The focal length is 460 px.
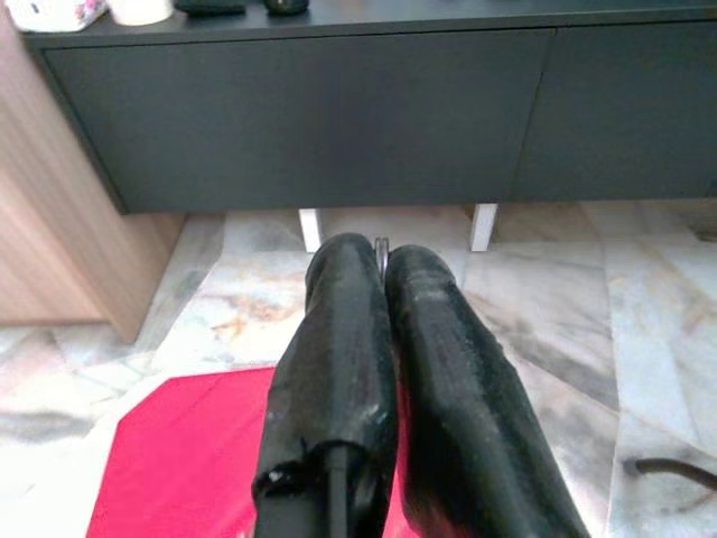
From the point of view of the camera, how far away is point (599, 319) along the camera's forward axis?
92.4cm

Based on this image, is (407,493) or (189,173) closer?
(407,493)

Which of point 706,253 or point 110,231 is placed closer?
point 110,231

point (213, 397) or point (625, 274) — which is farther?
point (625, 274)

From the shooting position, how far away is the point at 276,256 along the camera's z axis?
3.681 ft

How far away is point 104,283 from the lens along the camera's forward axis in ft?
2.840

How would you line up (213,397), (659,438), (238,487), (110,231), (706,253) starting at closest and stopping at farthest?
(238,487) → (213,397) → (659,438) → (110,231) → (706,253)

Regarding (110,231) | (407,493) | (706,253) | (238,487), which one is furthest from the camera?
(706,253)

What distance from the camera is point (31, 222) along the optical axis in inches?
27.89

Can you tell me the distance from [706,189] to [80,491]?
1.250 m

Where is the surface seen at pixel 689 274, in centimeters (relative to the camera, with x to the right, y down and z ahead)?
(73.7, 1.7, 98.8)

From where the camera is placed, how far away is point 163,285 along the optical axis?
42.39 inches

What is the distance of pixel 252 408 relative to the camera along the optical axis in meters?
0.361

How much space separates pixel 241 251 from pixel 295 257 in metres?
0.144

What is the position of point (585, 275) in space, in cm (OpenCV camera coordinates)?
(51.3, 2.0, 100.4)

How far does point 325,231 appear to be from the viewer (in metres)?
1.169

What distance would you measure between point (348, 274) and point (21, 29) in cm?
85.1

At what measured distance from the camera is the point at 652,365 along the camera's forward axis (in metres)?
0.851

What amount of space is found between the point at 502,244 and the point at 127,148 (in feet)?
2.723

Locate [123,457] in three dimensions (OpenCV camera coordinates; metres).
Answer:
(-0.177, 0.145, 0.339)

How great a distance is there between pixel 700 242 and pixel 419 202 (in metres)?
0.706

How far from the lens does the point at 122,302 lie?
92.1 centimetres

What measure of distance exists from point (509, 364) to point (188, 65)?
76.6 cm
